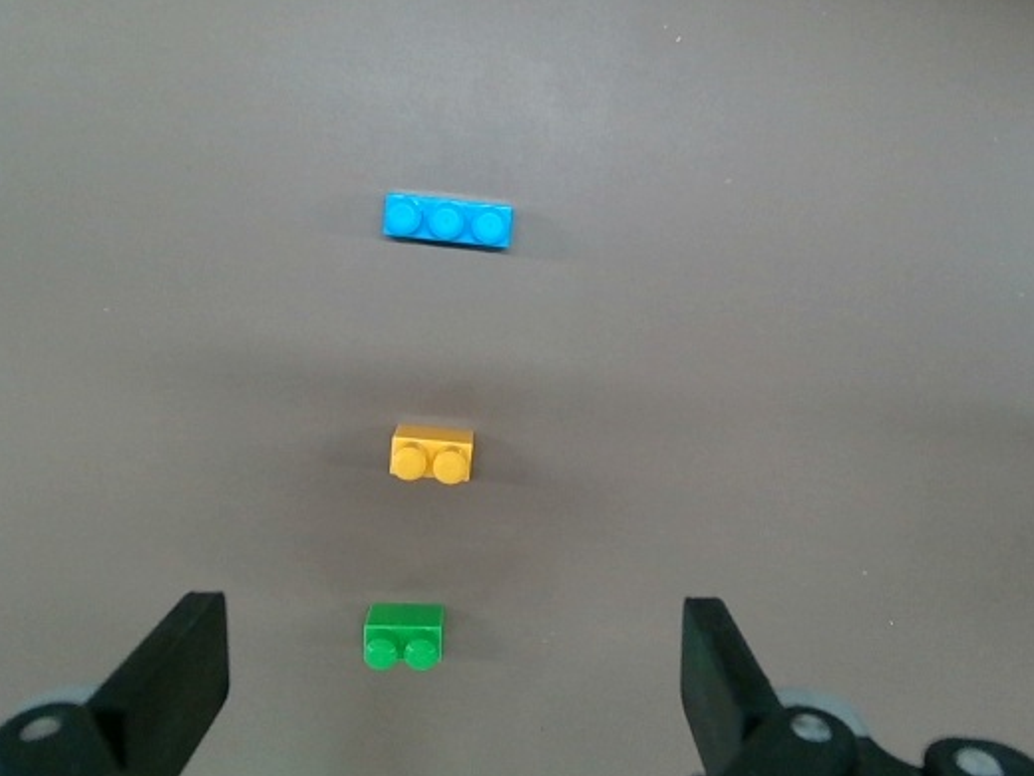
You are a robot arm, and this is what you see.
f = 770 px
For a 40 millimetres opening, is the green two-stud brick at (402, 631) narrow enough? Yes or no?
No

Can you tell how far the block at (418, 217) is from the camera?
566 millimetres

Estimate how far from the lens the green two-stud brick at (402, 631) is.
630 millimetres

